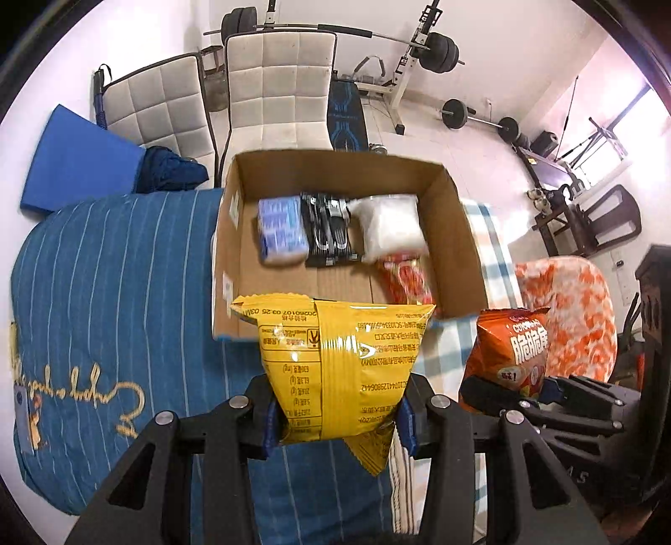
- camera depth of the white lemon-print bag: no white lemon-print bag visible
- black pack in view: true
